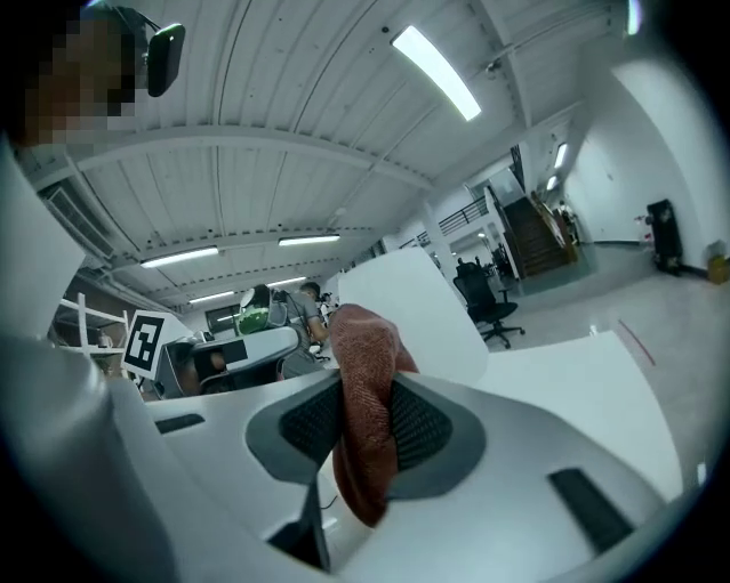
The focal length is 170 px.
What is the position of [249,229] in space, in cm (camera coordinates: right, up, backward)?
(-205.2, 108.4, -263.8)

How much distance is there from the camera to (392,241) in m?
5.744

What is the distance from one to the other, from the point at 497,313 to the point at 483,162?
2524mm

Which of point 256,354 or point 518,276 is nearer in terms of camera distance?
point 256,354

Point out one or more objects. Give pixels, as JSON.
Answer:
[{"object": "cloth", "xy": [367, 421]}]

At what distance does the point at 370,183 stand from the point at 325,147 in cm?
124.2

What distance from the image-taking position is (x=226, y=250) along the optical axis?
285.0 cm

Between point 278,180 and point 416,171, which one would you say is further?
point 416,171

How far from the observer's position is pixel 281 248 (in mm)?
3715

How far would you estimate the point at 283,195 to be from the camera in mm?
2222

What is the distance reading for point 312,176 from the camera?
2066 mm

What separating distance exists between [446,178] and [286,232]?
3.284m

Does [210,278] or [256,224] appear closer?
[256,224]

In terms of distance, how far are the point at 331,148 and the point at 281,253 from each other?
300.1 centimetres

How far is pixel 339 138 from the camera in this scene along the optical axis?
1.576 m

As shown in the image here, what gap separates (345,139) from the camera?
161.8cm

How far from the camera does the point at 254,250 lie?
3316 mm

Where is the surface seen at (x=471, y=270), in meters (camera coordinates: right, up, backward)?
(1.556, 0.296, -2.280)
